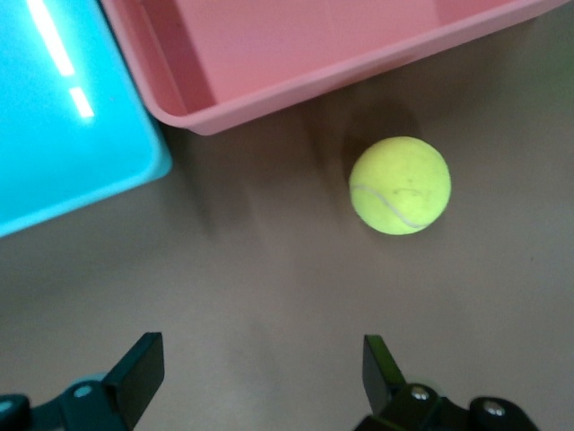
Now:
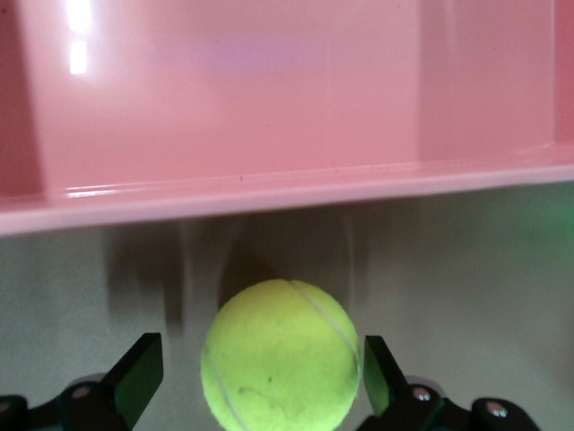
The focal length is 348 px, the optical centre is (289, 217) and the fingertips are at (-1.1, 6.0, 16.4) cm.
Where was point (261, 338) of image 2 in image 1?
[397, 162]
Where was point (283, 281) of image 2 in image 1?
[391, 138]
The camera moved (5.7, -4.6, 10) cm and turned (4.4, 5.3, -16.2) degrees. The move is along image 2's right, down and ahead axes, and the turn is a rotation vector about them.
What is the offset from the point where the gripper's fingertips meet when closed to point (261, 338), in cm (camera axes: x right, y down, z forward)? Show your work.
Match in image 1: (397, 162)
Lens distortion: small
Corrected for the turn = (397, 162) rotated by (-4.4, -5.3, 16.2) degrees = (369, 217)
Disparity in y = 217 − 338 = -121 px
Pixels from centre = 217 − 217 = 0 px
Depth = (focal length × move down − pixels from centre × move ahead) ÷ disparity = (348 × (-4.6) − 0 × 10) ÷ (-121) = (-1600.8 − 0) ÷ (-121) = -1600.8 ÷ (-121) = 13.2 cm
Right of the camera = (x − centre x) × depth ÷ focal length = (261 − 289) × 13.2 ÷ 348 = -1.1 cm
Down from the camera = (y − centre y) × depth ÷ focal length = (338 − 217) × 13.2 ÷ 348 = 4.6 cm
Offset = (right, down, depth) − fingertips = (-1.1, 4.6, 13.2) − (-1.1, 6.0, 16.4) = (0.0, -1.4, -3.2) cm
Between the fingers? maybe
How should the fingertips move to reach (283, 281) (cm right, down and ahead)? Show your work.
Match in image 1: (391, 138)
Lens distortion: small
Corrected for the turn = (391, 138) rotated by (-4.4, -5.3, 16.2) degrees = (370, 193)
Disparity in y = 193 − 281 = -88 px
Pixels from centre = 193 − 217 = -24 px
Depth = (focal length × move down − pixels from centre × move ahead) ÷ disparity = (348 × (-4.6) − (-24) × 10) ÷ (-88) = (-1600.8 − (-240)) ÷ (-88) = -1360.8 ÷ (-88) = 15.5 cm
Right of the camera = (x − centre x) × depth ÷ focal length = (283 − 289) × 15.5 ÷ 348 = -0.3 cm
Down from the camera = (y − centre y) × depth ÷ focal length = (281 − 217) × 15.5 ÷ 348 = 2.9 cm
Offset = (right, down, depth) − fingertips = (-0.3, 2.9, 15.5) − (-1.1, 6.0, 16.4) = (0.8, -3.1, -0.9) cm
Between the fingers? no
